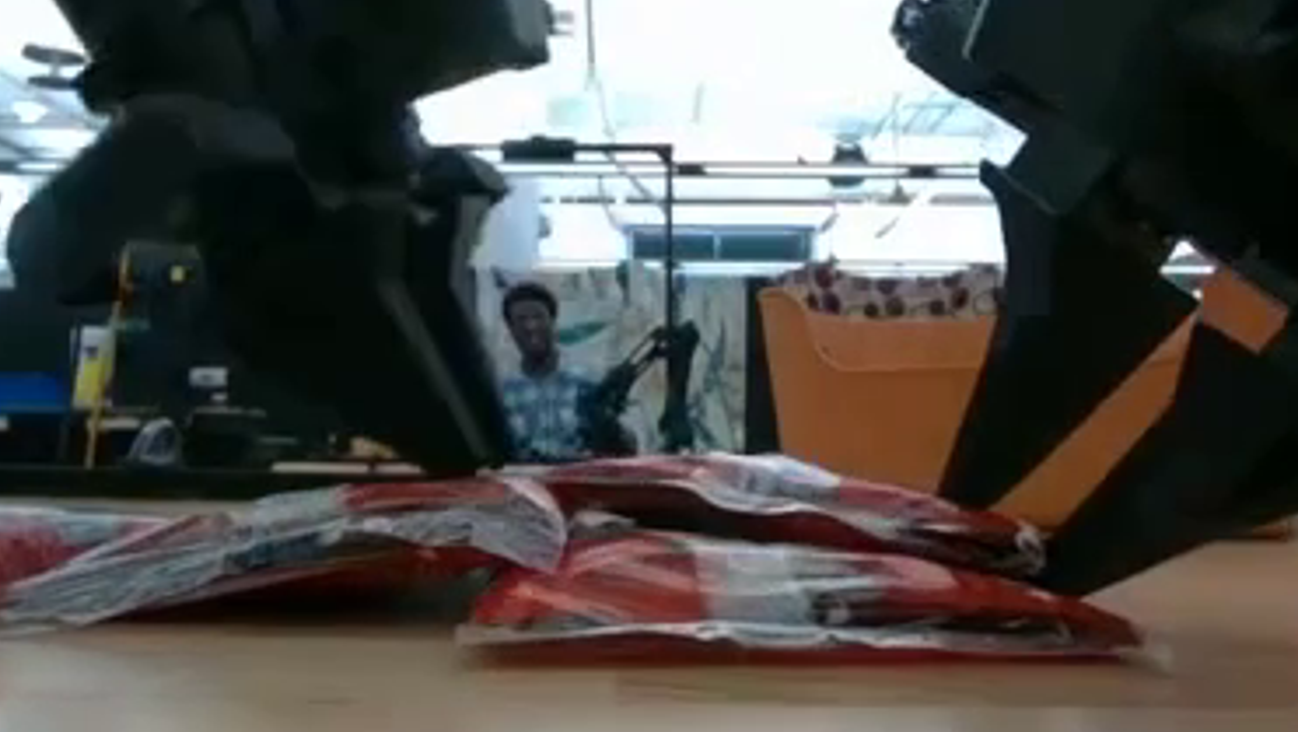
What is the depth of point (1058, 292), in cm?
23.9
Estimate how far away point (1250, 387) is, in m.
0.186
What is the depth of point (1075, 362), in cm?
25.2
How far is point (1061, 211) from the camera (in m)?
0.235
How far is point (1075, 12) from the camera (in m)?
0.169
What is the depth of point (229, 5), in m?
0.290
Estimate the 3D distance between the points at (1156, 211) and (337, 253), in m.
0.182
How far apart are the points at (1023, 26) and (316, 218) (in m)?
0.156
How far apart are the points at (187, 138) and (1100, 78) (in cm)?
15.9
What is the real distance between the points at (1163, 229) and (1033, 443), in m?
0.054
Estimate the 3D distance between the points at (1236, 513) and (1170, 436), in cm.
2.7
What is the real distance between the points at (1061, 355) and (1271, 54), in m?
0.109
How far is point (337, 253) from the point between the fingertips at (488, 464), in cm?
7.1
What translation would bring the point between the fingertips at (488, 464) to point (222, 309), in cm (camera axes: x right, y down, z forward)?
-5.7, -4.1, -4.0
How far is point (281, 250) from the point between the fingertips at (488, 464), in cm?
8.2
